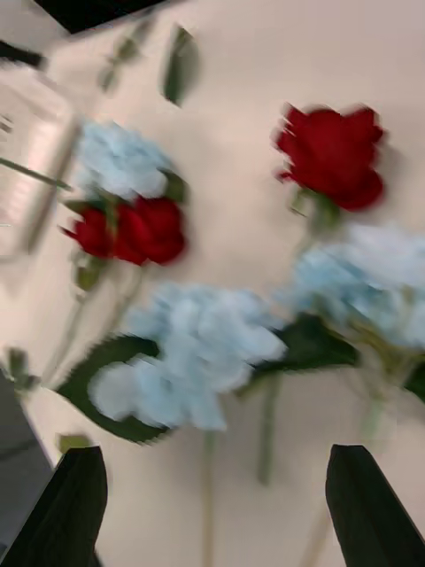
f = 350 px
Question: In this picture, how far from the camera is pixel (400,64)? Measure in cm. Digits only.
Answer: 28.9

Question: When you look at this picture and think about how far things are from the camera, which would you say is nearer, pixel (263,100) or pixel (64,221)?
Answer: pixel (263,100)

Question: What's the range from the camera to pixel (139,27)? Measure in cm. Digits only.
Answer: 62.4

